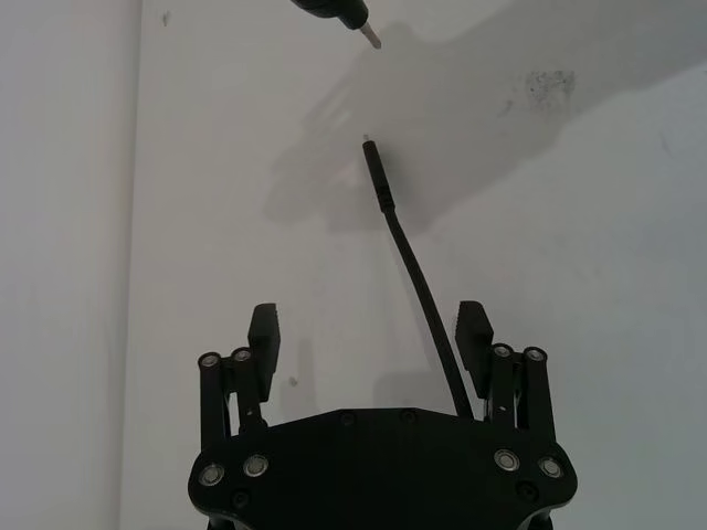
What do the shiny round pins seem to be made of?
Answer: They seem to be made of metal.
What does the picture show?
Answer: An open black gripper is over a pale surface, with a thin black cable stretching ahead of it and a dark object with a narrow tip at the top edge.
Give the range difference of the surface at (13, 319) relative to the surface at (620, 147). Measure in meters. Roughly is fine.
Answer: 0.12 m
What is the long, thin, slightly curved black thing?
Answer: A cable, by the look of it
